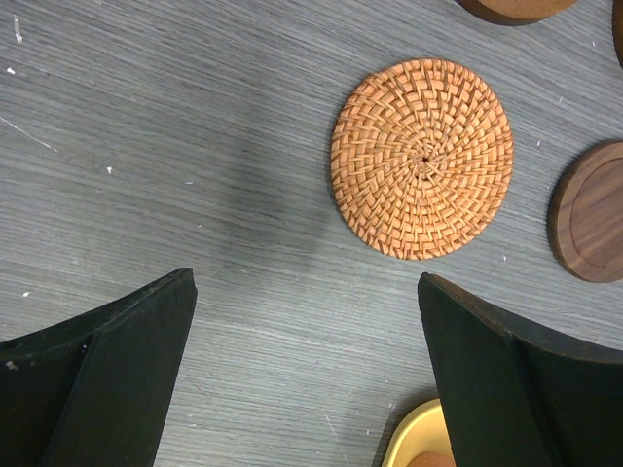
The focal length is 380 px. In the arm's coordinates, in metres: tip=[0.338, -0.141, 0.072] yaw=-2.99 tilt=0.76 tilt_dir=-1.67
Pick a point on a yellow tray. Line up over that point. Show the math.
Yellow tray: at (421, 433)
Going straight down, the gripper lands at: (282, 251)
Error right in the image ~ 0.085 m
Error up in the image ~ -0.115 m
Image right, in the arm's axes = (cos(yaw), sin(yaw)) = (cos(-2.99), sin(-2.99)) = (-0.989, -0.151)
Image up, in the arm's axes = (-sin(yaw), cos(yaw)) = (0.151, -0.989)
Move = error right * image right + error up * image up = 0.085 * (-0.989, -0.151) + (-0.115) * (0.151, -0.989) = (-0.101, 0.101) m
Target = tip + move = (0.338, -0.141) + (-0.101, 0.101) = (0.237, -0.040) m
Length of the move = sqrt((-0.101)**2 + 0.101**2) = 0.143 m
Lined up before the move (within 0.02 m)? 0.143 >= 0.02, so no
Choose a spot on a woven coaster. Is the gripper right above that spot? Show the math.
Woven coaster: at (422, 145)
Going straight down, the gripper lands at: (282, 251)
Error right in the image ~ 0.073 m
Error up in the image ~ 0.057 m
Image right, in the arm's axes = (cos(yaw), sin(yaw)) = (cos(-2.99), sin(-2.99)) = (-0.989, -0.151)
Image up, in the arm's axes = (-sin(yaw), cos(yaw)) = (0.151, -0.989)
Move = error right * image right + error up * image up = 0.073 * (-0.989, -0.151) + 0.057 * (0.151, -0.989) = (-0.064, -0.067) m
Target = tip + move = (0.338, -0.141) + (-0.064, -0.067) = (0.274, -0.208) m
Length of the move = sqrt((-0.064)**2 + (-0.067)**2) = 0.093 m
Lined up (within 0.02 m)? 0.093 >= 0.02, so no
